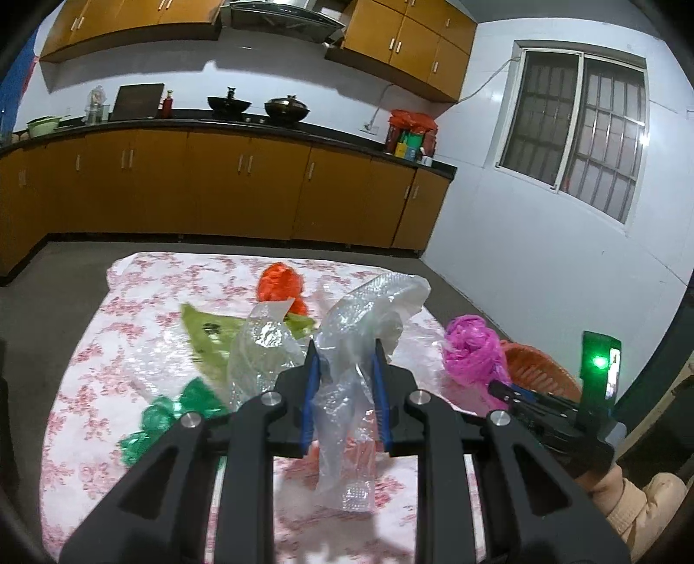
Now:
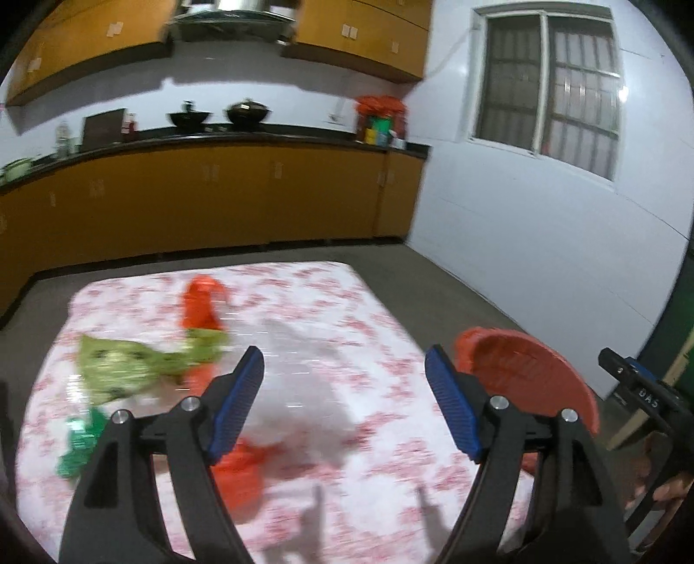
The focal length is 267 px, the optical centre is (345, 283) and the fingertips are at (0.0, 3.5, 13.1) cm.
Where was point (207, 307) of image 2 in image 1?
[295, 294]
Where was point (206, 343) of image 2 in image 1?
[296, 329]
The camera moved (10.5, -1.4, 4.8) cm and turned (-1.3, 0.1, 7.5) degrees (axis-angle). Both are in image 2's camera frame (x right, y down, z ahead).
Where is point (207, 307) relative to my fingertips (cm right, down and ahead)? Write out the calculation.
In image 1: (295, 294)
Lens distortion: too large to triangulate
Depth by eye: about 29.9 cm
Right of the camera: about -17.1 cm
Down from the camera: about 3.0 cm
From the fingertips = (right, down, depth) - fingertips = (-17.1, 3.0, 29.9) - (0.0, 3.5, 13.1) = (-17.1, -0.5, 16.8) cm
Between the fingers? no
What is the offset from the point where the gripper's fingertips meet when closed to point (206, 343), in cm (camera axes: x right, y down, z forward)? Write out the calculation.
In image 1: (296, 329)
Lens distortion: too large to triangulate
Depth by eye: about 25.8 cm
Right of the camera: about -15.2 cm
Down from the camera: about 6.6 cm
From the fingertips = (right, down, depth) - fingertips = (-15.2, 6.6, 25.8) - (0.0, 3.5, 13.1) = (-15.2, 3.1, 12.7) cm
Between the fingers? no
